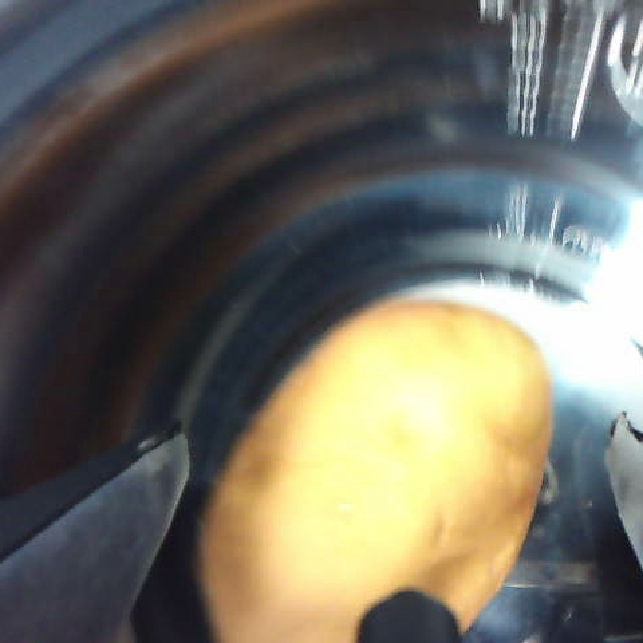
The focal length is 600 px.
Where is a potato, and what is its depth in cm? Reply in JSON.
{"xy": [389, 457], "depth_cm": 10.2}
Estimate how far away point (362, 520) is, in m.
0.10
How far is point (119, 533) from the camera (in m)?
0.10
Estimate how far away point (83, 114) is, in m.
0.12
